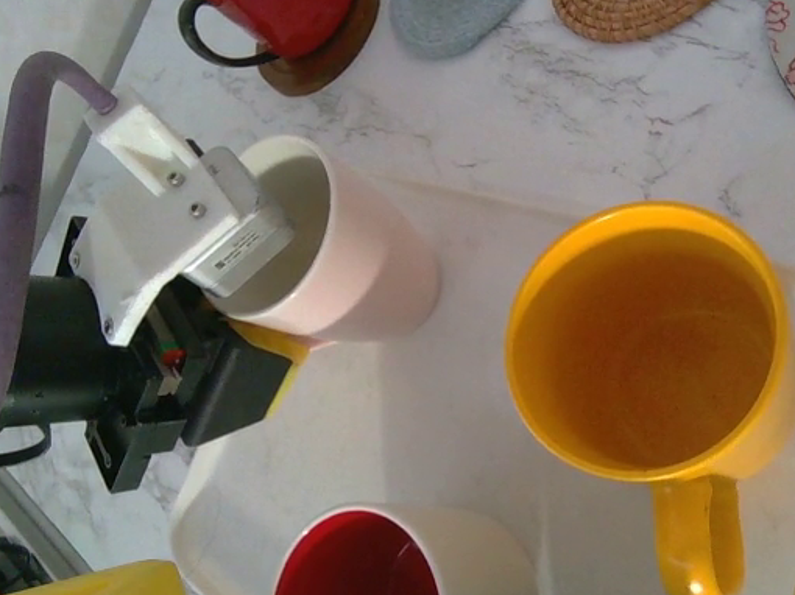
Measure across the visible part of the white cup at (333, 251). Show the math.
Physical span ≈ 7.4 cm
Endpoints: (318, 338), (349, 168)
Span in the image = √((349 − 318)² + (338 − 168)²) = 173 px
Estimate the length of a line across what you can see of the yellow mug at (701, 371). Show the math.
Physical span ≈ 6.8 cm
Endpoints: (586, 469), (785, 302)
Span in the image = √((785 − 586)² + (469 − 302)²) = 260 px
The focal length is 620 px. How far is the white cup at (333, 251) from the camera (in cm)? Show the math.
Distance = focal length × physical span ÷ span in the image = 620 × 7.4 ÷ 173 = 26.5 cm
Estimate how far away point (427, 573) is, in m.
0.290
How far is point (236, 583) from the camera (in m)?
0.355
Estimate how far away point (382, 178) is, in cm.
37.5
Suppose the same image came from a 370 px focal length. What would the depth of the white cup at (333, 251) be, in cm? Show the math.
Distance = focal length × physical span ÷ span in the image = 370 × 7.4 ÷ 173 = 15.8 cm
